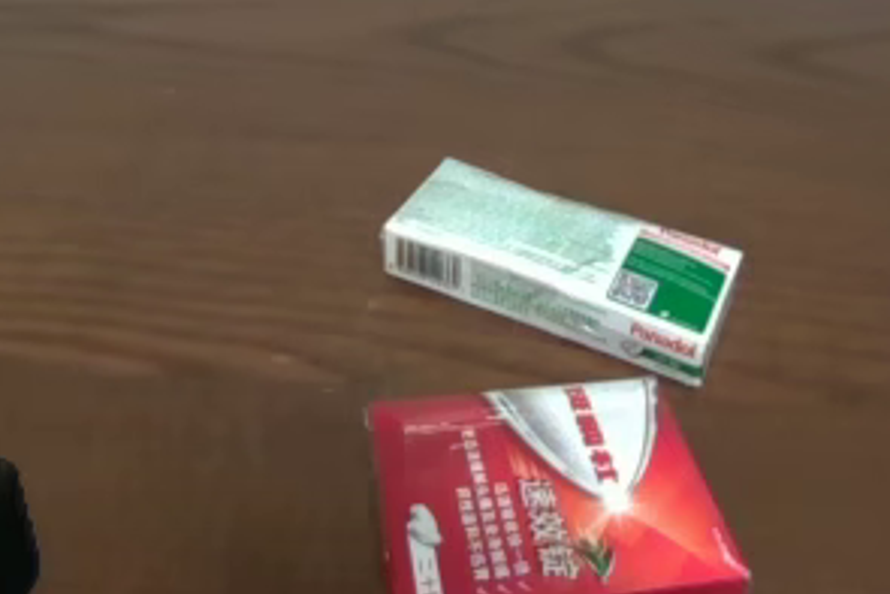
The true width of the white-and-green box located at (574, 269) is 5 centimetres.
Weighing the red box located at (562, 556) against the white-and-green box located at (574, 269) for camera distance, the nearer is the red box.
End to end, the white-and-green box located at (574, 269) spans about 12 centimetres.
